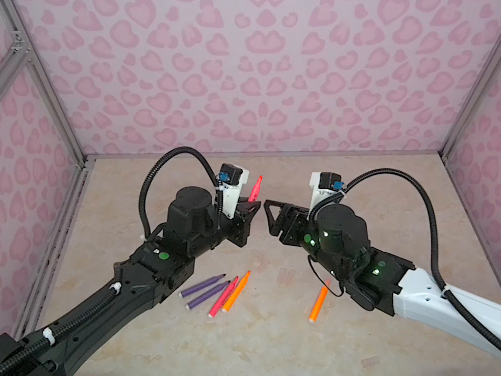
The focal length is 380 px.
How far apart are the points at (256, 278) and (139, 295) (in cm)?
47.6
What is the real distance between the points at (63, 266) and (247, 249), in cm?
48.1
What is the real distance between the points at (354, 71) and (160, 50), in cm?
52.2
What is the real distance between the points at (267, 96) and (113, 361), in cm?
78.1
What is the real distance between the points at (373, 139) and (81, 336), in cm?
103.9
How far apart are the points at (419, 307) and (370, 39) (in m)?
0.71
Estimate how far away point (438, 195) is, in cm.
113.4
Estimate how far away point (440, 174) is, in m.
1.20
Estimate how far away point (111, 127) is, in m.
1.19
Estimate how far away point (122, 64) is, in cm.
102.5
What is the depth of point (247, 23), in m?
0.95
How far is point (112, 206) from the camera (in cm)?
111.9
